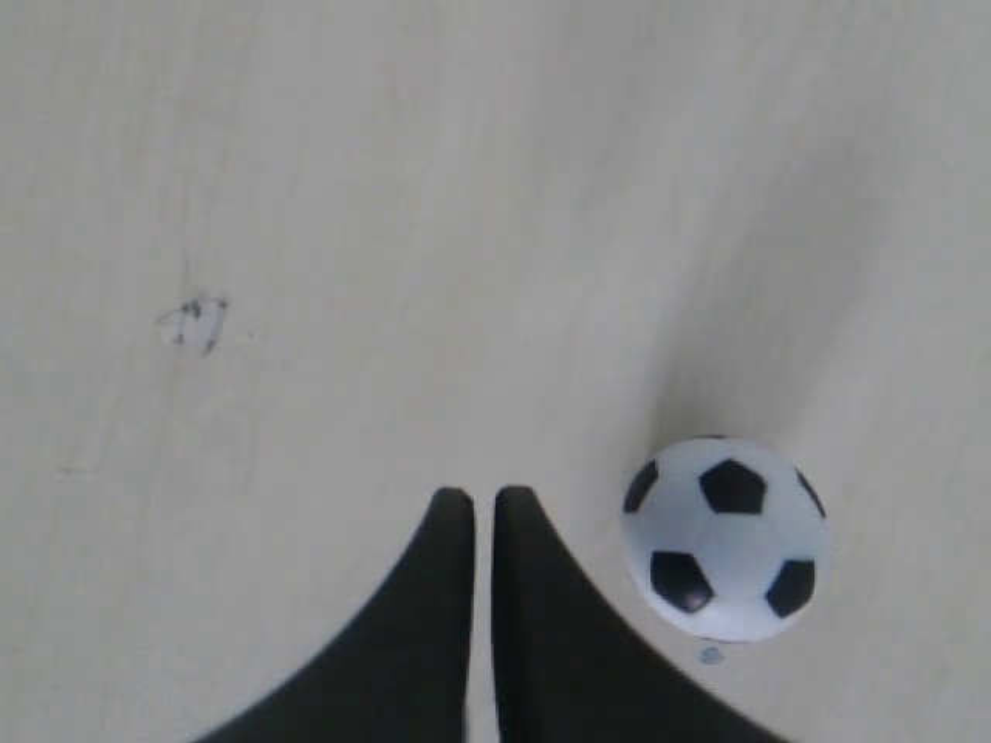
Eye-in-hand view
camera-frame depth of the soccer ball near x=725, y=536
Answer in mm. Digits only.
123
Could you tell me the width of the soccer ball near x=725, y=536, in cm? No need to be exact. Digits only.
3
